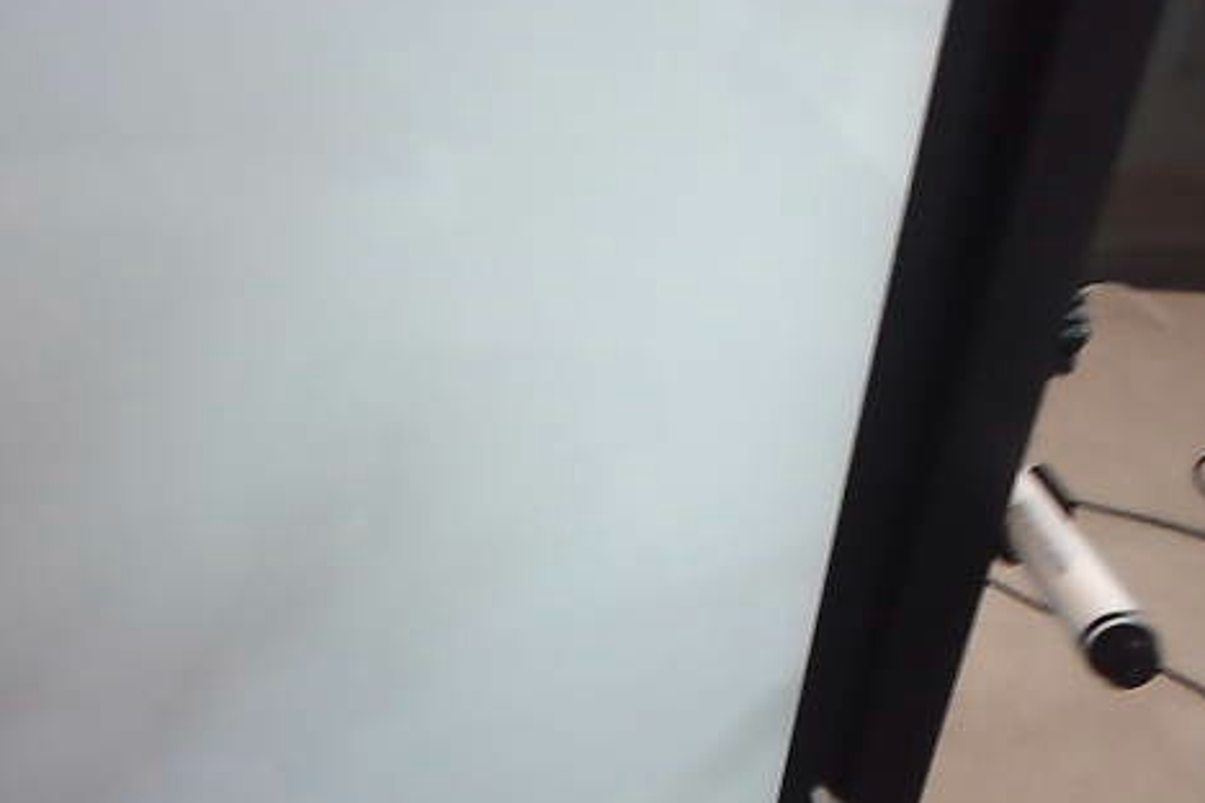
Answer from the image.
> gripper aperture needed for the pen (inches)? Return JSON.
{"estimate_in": 0.6}
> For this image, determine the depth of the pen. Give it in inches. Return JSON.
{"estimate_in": 10.1}
